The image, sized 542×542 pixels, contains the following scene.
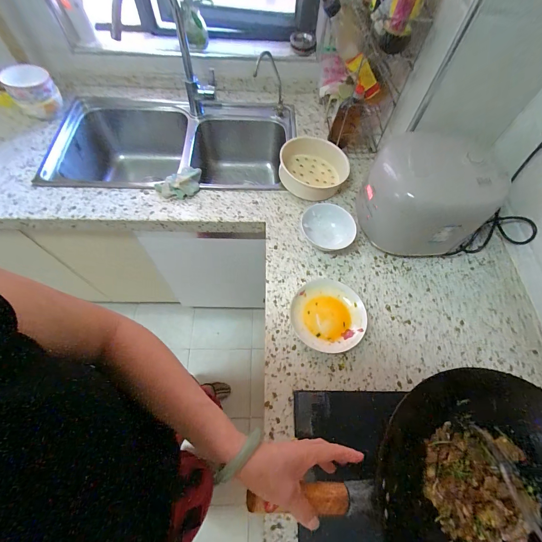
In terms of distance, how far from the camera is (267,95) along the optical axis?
1007 millimetres

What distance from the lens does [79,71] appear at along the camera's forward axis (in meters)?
0.920

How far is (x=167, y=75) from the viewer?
92.6 centimetres

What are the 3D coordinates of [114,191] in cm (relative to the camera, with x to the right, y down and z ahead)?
(-42.9, -21.7, 76.9)

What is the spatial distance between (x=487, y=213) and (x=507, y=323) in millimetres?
271

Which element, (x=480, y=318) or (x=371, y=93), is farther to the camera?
(x=371, y=93)

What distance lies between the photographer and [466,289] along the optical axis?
0.686 m

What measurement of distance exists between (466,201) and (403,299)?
245 millimetres

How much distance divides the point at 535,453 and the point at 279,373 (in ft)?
1.382

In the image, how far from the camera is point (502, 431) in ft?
1.478

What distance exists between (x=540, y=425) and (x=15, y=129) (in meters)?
1.448

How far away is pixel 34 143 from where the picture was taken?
33.15 inches

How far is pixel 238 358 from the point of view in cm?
136.2

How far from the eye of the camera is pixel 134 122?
1004mm

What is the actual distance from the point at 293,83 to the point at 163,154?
1.788ft

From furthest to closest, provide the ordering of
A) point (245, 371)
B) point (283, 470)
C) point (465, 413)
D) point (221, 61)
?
point (245, 371)
point (221, 61)
point (465, 413)
point (283, 470)

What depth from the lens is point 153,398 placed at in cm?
32.2

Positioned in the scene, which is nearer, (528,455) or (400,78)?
(528,455)

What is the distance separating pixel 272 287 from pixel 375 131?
1.844 feet

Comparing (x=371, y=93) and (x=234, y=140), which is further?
(x=234, y=140)

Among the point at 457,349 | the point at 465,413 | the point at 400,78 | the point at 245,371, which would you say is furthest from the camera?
the point at 245,371

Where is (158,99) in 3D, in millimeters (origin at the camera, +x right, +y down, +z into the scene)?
(-385, -584, 959)

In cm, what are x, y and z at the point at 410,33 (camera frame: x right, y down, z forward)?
(29.9, -51.0, 60.2)
